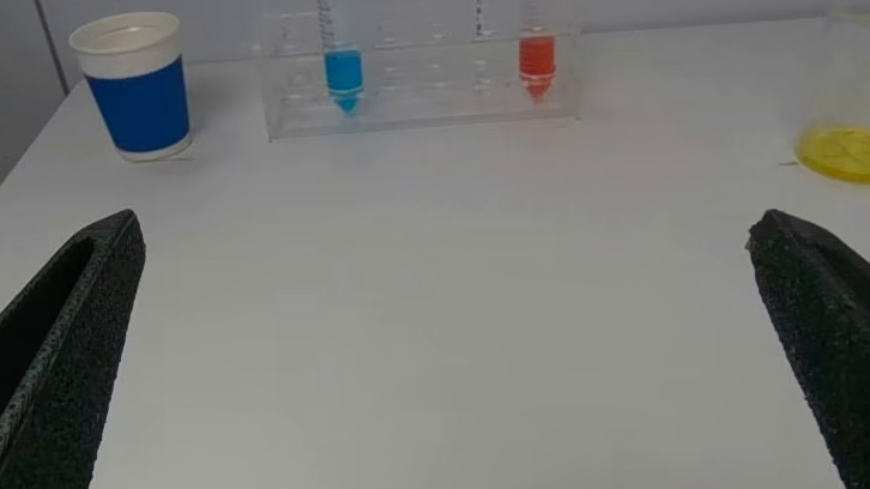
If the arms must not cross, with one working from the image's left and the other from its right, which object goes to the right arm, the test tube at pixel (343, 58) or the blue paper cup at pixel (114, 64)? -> the test tube
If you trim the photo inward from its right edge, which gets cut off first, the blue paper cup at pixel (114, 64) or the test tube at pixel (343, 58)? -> the test tube
